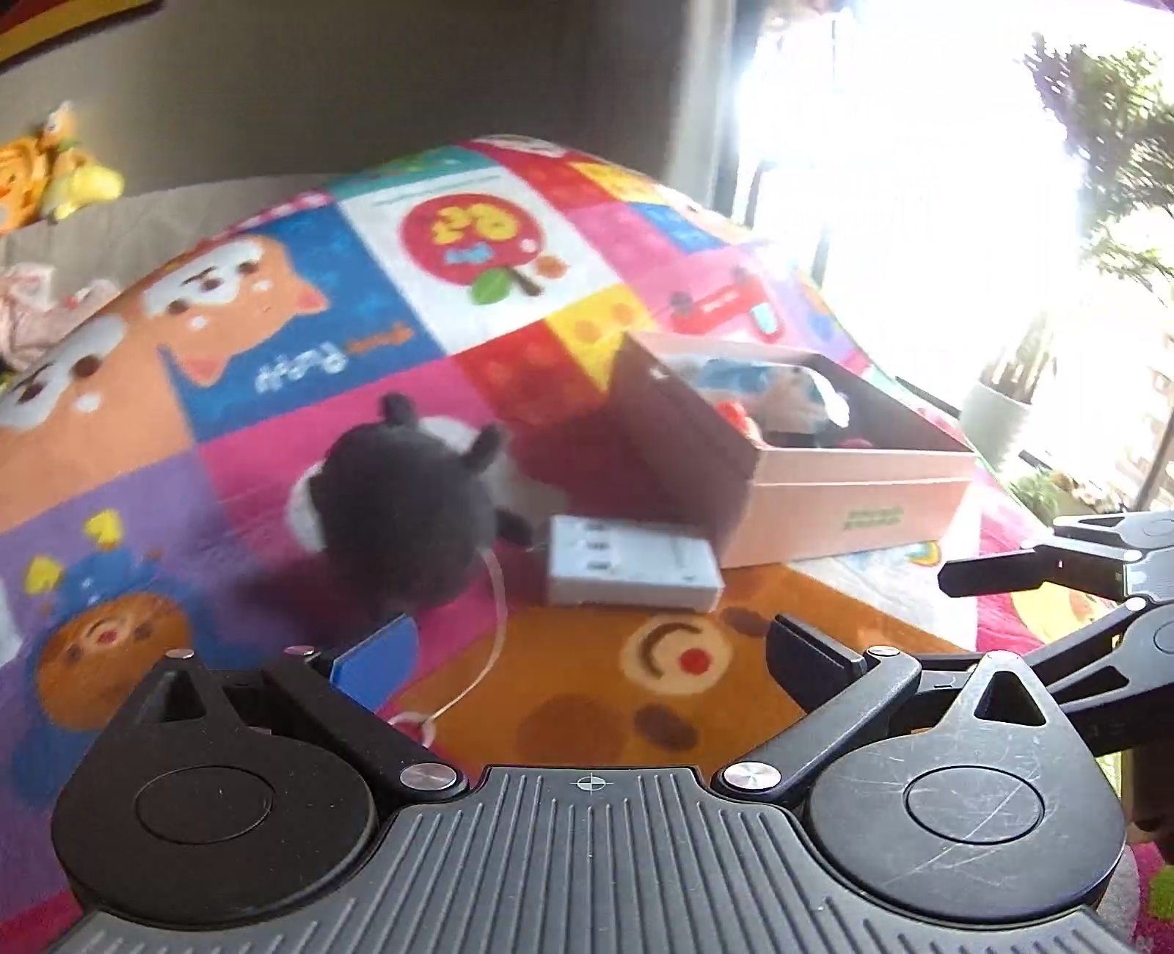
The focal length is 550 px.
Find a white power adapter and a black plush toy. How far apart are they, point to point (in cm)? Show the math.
White power adapter: at (630, 573), depth ~ 23.7 cm
Black plush toy: at (408, 505), depth ~ 19.7 cm
Gap across the image ~ 9.1 cm
Depth gap = 23.7 - 19.7 = 4.0 cm
Total distance = sqrt(gap across the image**2 + depth gap**2) = sqrt(9.1**2 + 4.0**2) = 9.9 cm
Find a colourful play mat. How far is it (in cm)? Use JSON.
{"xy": [624, 660], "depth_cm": 21.5}
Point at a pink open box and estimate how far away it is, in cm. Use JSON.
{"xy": [829, 500], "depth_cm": 27.2}
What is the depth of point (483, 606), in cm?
23.1
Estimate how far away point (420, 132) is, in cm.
101.8
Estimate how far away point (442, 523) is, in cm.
19.8
